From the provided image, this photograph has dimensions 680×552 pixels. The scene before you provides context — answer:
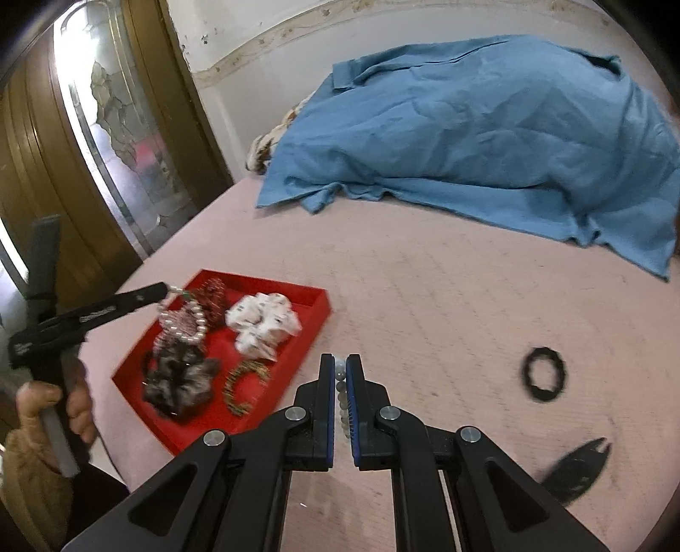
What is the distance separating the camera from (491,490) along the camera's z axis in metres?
0.04

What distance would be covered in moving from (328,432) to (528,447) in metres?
0.20

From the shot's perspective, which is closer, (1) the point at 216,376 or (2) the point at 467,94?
(1) the point at 216,376

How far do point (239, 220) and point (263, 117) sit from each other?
0.67 m

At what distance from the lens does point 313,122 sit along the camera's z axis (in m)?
0.58

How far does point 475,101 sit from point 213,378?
0.58 m

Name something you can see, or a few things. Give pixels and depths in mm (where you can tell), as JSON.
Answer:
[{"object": "black hair tie", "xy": [545, 375]}, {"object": "pink bed", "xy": [425, 297], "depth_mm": 299}, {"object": "blurred dark clip", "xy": [578, 471]}]

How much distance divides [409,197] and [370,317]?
0.29 meters

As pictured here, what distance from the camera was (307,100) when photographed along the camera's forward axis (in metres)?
0.66

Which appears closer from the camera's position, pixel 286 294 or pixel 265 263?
pixel 286 294

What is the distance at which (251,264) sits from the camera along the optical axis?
43.5cm

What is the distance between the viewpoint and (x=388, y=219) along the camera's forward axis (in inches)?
17.47

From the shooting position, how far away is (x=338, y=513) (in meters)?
0.15

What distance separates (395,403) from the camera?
0.22 metres

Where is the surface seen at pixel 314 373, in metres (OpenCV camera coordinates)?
(-0.022, 0.083, 0.261)

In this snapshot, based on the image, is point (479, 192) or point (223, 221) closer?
point (479, 192)

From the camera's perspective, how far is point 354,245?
1.330 feet

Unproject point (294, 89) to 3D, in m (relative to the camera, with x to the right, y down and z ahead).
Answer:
(-0.155, -0.767, 0.757)
